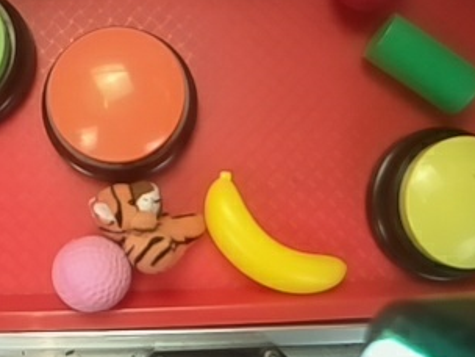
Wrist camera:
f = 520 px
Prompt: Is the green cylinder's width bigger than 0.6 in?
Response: Yes.

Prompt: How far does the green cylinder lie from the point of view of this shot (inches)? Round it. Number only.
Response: 11

